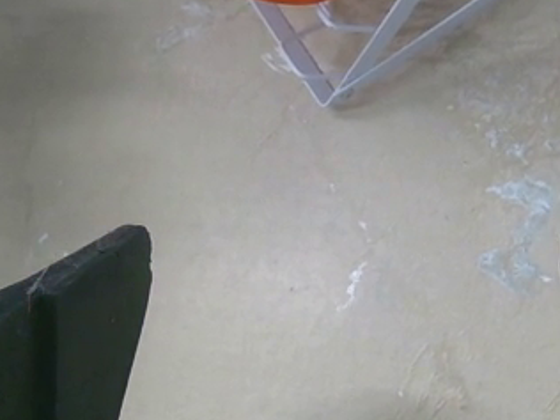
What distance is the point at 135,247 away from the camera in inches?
5.91

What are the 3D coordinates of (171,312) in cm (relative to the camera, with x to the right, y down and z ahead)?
(-6.2, 5.9, 41.8)

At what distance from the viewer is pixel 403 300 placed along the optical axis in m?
0.37

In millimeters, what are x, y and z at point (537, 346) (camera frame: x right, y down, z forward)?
(127, 68, 337)

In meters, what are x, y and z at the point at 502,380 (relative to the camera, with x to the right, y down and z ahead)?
(0.111, 0.085, 0.342)

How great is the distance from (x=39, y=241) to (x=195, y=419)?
0.15 metres

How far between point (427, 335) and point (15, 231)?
27.4 cm

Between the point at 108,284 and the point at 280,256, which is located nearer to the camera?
the point at 108,284

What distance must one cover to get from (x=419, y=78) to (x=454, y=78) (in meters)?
0.02

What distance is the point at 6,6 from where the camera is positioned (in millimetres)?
494

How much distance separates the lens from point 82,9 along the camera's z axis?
0.47 meters

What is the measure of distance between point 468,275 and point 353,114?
0.358 ft

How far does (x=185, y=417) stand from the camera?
40.8 cm

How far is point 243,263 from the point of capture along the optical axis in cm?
40.4

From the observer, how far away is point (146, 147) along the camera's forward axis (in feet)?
1.43

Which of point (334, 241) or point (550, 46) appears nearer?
point (550, 46)

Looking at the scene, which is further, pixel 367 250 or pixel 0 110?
pixel 0 110

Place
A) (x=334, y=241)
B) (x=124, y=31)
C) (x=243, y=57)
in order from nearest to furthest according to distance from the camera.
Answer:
(x=334, y=241) < (x=243, y=57) < (x=124, y=31)

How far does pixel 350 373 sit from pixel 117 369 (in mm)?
249

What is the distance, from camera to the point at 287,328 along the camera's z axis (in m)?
0.39

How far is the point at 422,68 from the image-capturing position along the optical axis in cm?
37.4

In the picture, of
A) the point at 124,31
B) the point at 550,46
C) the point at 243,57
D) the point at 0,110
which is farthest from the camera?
the point at 0,110

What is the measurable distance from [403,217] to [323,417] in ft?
0.38
